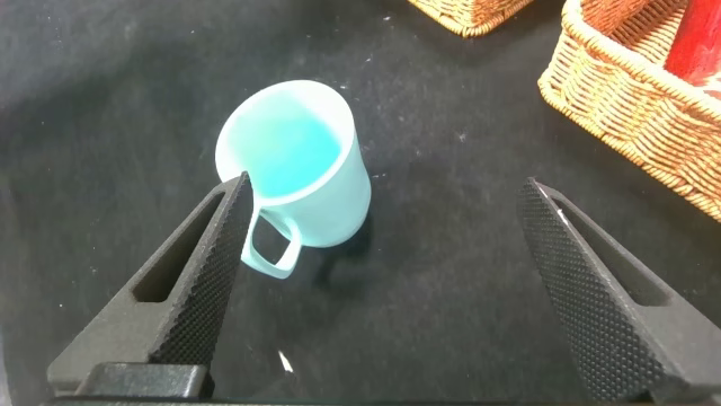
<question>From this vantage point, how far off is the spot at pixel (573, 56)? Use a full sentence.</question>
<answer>The spot at pixel (573, 56) sits 24.5cm from the camera.</answer>
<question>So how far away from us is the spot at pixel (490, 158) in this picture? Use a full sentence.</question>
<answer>The spot at pixel (490, 158) has a depth from the camera of 27.2cm.</answer>
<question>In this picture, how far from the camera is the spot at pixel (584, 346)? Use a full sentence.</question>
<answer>The z-distance from the camera to the spot at pixel (584, 346) is 8.9cm.</answer>
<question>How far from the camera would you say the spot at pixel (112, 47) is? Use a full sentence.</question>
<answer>Along the camera's viewing axis, the spot at pixel (112, 47) is 42.8cm out.</answer>
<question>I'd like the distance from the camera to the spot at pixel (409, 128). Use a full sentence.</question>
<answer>Seen from the camera, the spot at pixel (409, 128) lies at a depth of 29.9cm.</answer>
